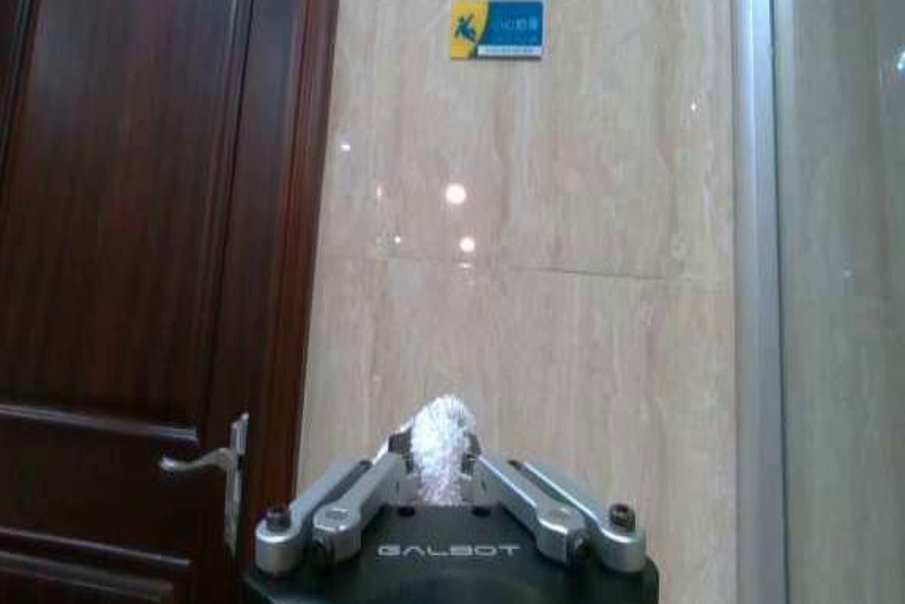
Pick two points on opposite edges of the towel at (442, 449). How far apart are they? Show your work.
True size ≈ 2.3 cm
Edge pixels: (410, 449), (470, 449)
Apparent size = 470 - 410 = 60 px
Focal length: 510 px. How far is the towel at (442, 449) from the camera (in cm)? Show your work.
Depth = focal length × true size / apparent size = 510 × 2.3 / 60 = 19.6 cm
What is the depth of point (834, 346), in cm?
57.3
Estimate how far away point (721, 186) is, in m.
0.62
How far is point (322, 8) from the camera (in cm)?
70.9
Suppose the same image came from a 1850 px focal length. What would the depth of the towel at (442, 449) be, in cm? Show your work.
Depth = focal length × true size / apparent size = 1850 × 2.3 / 60 = 70.9 cm
